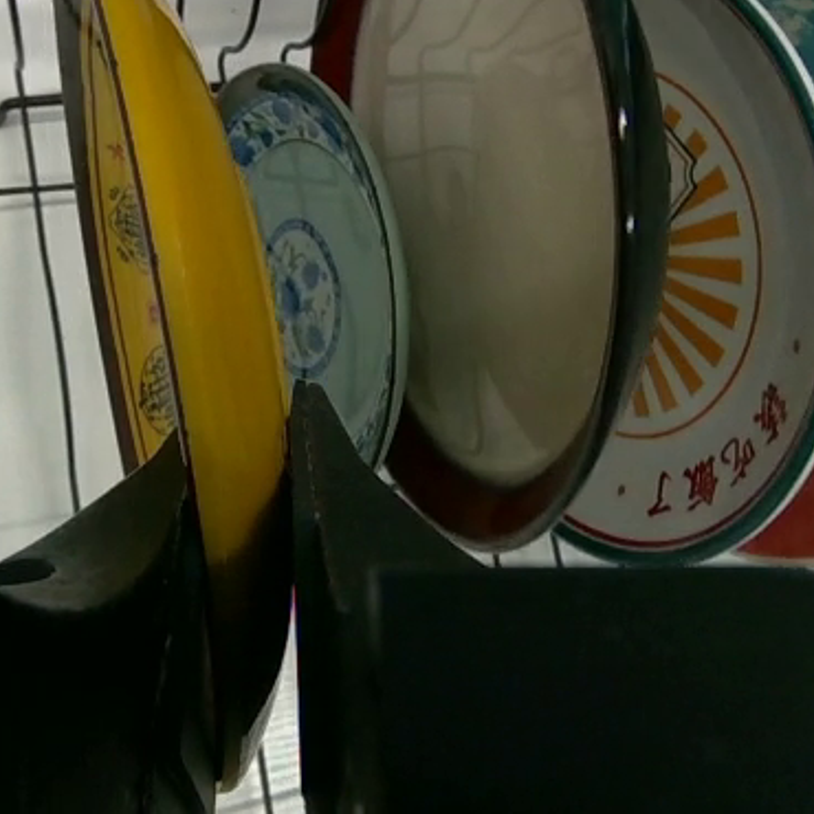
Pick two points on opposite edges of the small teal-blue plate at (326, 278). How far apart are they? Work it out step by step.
True size: about 12.5 cm
Edges: (281, 65), (382, 453)
Size in the image = sqrt((382 - 281)^2 + (453 - 65)^2) = 401 px
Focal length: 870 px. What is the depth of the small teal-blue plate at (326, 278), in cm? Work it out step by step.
Depth = focal length * true size / size in the image = 870 * 12.5 / 401 = 27.1 cm
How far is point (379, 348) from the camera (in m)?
0.242
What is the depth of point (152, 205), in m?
0.101
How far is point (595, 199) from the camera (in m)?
0.186
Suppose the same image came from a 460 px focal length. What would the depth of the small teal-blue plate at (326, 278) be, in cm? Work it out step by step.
Depth = focal length * true size / size in the image = 460 * 12.5 / 401 = 14.3 cm
